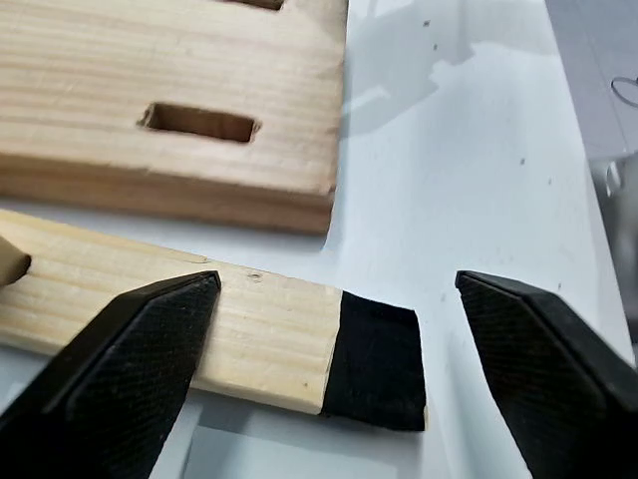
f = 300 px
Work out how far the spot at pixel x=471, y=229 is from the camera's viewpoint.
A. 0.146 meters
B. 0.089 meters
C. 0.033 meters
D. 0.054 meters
A.
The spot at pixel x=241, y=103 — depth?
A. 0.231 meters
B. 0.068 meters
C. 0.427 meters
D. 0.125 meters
D.
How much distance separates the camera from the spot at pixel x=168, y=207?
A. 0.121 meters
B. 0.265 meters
A.
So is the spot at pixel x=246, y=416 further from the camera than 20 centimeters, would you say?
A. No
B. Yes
A.
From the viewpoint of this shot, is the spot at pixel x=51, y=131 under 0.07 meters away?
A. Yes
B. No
B.
